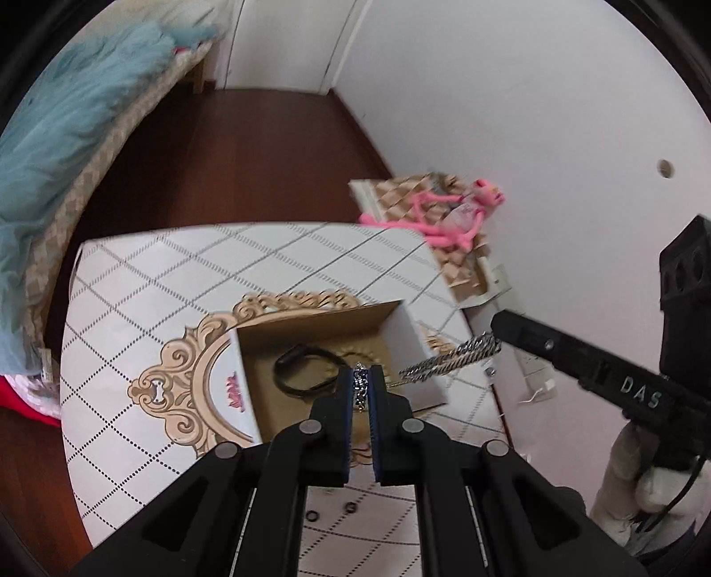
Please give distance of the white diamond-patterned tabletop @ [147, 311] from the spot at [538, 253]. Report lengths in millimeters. Straight-line distance, the white diamond-patterned tabletop @ [147, 311] to the spot at [538, 253]: 866 mm.
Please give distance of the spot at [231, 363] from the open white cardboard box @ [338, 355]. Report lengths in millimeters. Straight-line distance, the spot at [231, 363] to the open white cardboard box @ [338, 355]: 119 mm.
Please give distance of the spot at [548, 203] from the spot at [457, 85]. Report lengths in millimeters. Straight-line distance, the spot at [548, 203] to the spot at [457, 85]: 603 mm.
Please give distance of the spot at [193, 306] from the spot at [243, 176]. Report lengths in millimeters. Straight-line distance, the spot at [193, 306] to the spot at [243, 176]: 977 mm.
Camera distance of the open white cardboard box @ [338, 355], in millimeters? The camera is separated from the open white cardboard box @ [338, 355] by 302 mm.
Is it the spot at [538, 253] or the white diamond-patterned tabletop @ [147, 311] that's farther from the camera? Between the white diamond-patterned tabletop @ [147, 311] and the spot at [538, 253], the one that lies farther from the camera is the spot at [538, 253].
